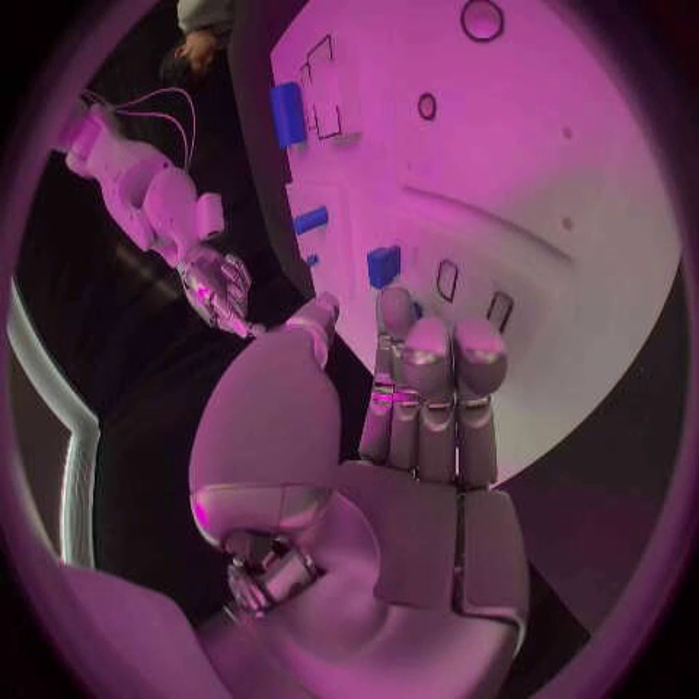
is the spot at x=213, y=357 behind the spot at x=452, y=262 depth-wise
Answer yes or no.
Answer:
yes
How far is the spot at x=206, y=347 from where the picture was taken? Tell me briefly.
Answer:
Depth: 1184 mm.
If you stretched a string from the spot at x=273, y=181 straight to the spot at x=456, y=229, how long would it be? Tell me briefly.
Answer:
They're about 396 mm apart.
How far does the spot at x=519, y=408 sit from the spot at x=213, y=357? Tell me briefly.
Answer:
Around 1476 mm.
